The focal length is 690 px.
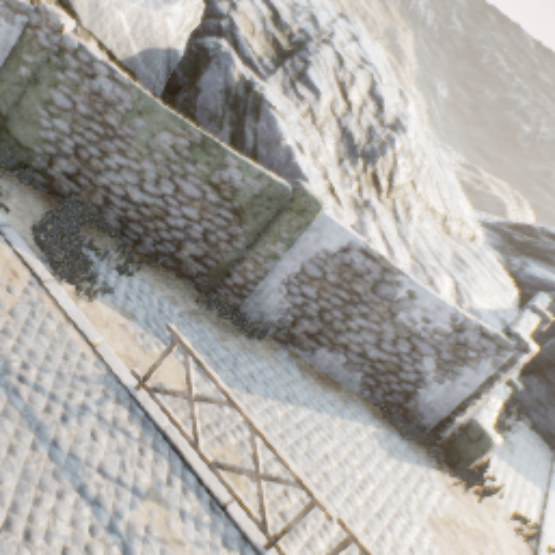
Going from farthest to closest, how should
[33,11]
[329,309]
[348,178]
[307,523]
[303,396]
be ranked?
[348,178] → [329,309] → [303,396] → [33,11] → [307,523]

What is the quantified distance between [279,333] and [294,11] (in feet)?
43.1

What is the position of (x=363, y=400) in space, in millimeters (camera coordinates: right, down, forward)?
(1805, 2729, 16825)

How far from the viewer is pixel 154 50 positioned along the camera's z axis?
16081 mm

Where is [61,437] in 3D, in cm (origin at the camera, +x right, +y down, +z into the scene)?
(-287, 207, 891)

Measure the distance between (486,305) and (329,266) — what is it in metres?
9.38

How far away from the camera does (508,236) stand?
1424 inches

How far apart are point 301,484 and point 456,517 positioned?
22.0 feet

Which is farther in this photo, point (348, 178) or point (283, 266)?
point (348, 178)

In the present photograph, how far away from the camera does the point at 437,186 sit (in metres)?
29.3

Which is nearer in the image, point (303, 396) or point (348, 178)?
point (303, 396)

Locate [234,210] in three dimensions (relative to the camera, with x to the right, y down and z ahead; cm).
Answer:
(-99, -145, 1453)

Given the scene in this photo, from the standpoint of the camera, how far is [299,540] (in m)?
10.9

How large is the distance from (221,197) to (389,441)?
644 cm

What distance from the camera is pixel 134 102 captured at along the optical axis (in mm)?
13304

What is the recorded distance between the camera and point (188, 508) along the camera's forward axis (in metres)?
9.69

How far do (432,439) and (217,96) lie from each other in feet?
31.1

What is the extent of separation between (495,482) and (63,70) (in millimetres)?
13979

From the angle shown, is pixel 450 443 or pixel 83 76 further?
pixel 450 443

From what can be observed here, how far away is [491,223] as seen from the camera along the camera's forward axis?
37.3 meters

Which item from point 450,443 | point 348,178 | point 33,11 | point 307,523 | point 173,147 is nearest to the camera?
point 307,523

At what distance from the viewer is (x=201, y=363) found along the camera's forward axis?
33.7 ft

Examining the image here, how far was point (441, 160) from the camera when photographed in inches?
1269
